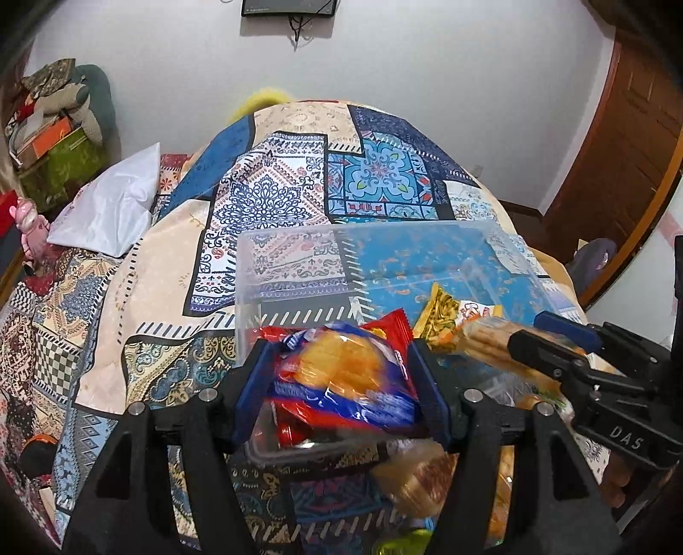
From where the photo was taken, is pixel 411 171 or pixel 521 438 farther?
pixel 411 171

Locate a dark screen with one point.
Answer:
(290, 6)

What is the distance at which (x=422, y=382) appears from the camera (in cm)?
8.9

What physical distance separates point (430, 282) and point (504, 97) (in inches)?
60.53

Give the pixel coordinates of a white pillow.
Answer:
(111, 209)

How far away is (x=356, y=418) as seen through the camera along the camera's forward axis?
3.80 inches

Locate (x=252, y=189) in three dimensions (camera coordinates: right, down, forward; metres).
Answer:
(-0.134, -0.129, 0.363)

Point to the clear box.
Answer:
(298, 238)

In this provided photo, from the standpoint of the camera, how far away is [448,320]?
0.712 feet

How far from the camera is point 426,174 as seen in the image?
448 mm

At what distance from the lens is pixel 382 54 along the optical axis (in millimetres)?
894

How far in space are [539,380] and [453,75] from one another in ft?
4.797

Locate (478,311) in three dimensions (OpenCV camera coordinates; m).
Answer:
(0.124, 0.032, 0.215)

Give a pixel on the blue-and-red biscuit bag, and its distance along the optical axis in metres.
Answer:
[345,379], 0.108 metres

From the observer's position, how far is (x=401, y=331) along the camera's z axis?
206 mm

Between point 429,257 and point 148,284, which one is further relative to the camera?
point 429,257

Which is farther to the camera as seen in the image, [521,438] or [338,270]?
[338,270]

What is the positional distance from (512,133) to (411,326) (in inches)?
66.95

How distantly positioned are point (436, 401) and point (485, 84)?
5.267 feet

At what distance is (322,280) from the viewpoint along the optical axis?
10.38 inches

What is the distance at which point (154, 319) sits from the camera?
8.16 inches

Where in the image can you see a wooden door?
(631, 127)
